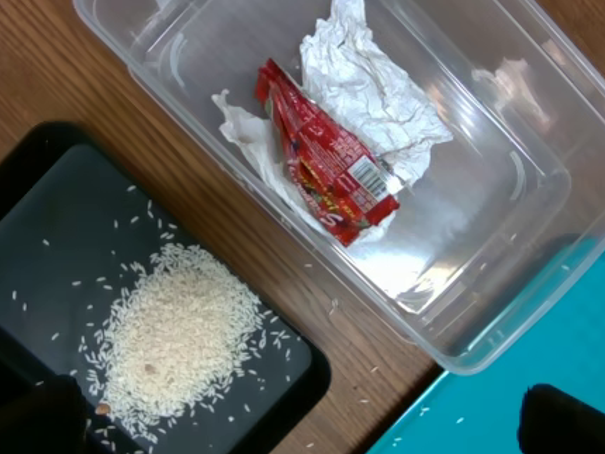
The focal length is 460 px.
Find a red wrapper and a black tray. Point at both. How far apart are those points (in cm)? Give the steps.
Red wrapper: pixel (338, 174), depth ≈ 31.5 cm
Black tray: pixel (28, 239), depth ≈ 34.0 cm
Gap across the image ≈ 23.4 cm
Depth gap = 34.0 − 31.5 = 2.5 cm
Total distance = √(gap across the image² + depth gap²) = √(23.4² + 2.5²) = 23.5 cm
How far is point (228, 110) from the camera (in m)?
0.300
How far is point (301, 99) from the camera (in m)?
0.313
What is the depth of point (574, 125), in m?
0.306
